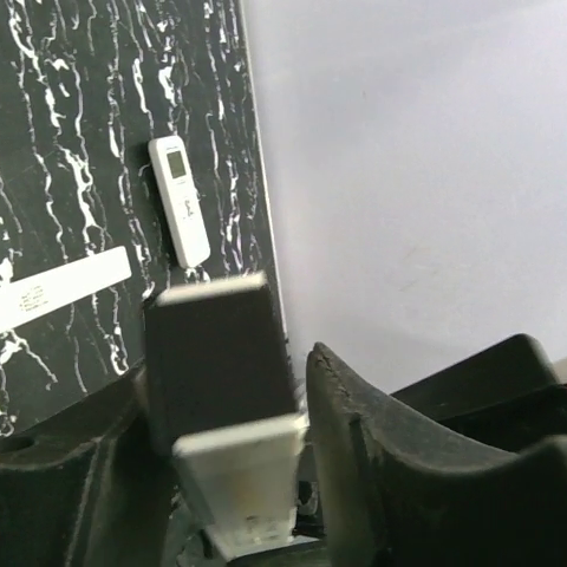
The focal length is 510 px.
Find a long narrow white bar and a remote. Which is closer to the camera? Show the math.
Long narrow white bar: at (30, 298), depth ≈ 35.6 cm
Remote: at (168, 156), depth ≈ 49.9 cm
Compare the depths: 35.6 < 49.9
Answer: long narrow white bar
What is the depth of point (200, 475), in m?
0.09
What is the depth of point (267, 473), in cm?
9.6
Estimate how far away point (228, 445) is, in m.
0.08
